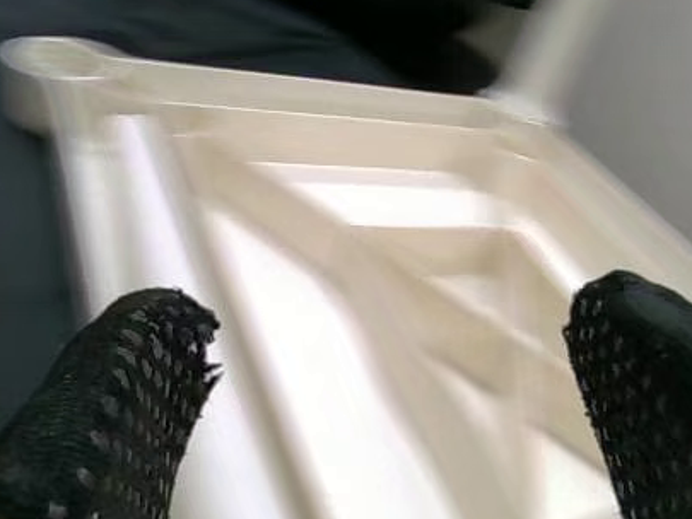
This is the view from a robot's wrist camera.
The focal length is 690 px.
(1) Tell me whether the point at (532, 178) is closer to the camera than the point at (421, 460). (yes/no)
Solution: No.
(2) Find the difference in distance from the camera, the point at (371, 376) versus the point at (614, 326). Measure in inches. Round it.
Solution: About 6 inches.
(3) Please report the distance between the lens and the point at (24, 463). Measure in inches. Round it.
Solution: About 2 inches.
